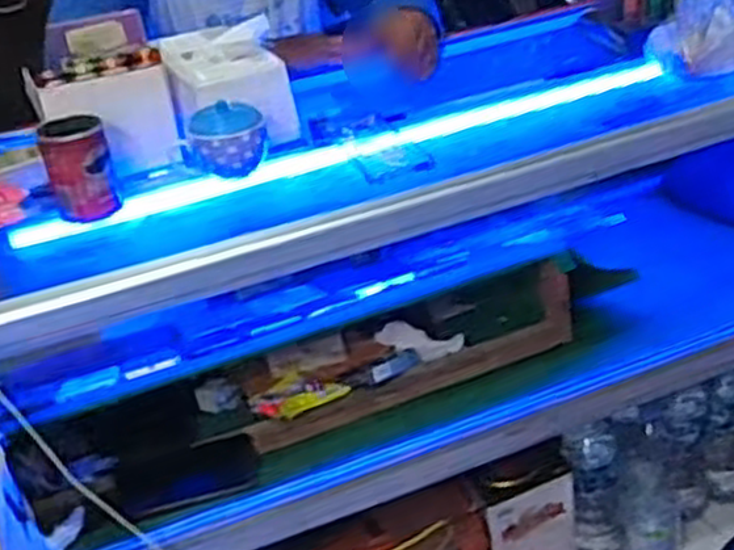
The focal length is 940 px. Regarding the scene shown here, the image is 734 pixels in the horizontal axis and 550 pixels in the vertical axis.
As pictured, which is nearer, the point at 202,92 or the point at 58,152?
the point at 58,152

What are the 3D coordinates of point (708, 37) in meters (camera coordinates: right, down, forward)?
(0.443, -0.308, 1.173)

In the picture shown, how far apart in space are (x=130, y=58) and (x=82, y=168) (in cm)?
18.8

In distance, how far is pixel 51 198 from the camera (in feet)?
3.543

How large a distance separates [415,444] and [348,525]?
0.172 metres

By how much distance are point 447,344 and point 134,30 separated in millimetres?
590

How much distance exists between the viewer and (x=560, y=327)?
130.1 centimetres

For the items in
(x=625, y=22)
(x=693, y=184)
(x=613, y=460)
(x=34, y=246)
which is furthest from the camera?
(x=693, y=184)

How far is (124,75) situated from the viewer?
1.105 meters

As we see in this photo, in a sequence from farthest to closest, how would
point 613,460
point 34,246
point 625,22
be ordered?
point 613,460 → point 625,22 → point 34,246

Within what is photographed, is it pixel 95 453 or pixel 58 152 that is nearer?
pixel 58 152

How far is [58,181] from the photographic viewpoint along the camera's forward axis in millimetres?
1023

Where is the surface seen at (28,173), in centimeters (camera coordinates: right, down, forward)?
(-38.5, -11.7, 111.9)

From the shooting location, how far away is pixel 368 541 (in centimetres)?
135.5

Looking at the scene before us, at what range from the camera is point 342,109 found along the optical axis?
1.438 metres

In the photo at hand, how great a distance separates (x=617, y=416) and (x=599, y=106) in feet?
1.801

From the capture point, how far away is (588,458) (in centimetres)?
145.3

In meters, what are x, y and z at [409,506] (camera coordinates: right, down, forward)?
(0.062, 0.328, 1.360)

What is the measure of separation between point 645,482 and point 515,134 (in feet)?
2.269

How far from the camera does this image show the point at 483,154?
108.7 cm

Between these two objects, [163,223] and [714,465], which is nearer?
[163,223]

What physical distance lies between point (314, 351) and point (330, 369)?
0.118 ft

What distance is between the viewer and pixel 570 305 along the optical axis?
129.5cm
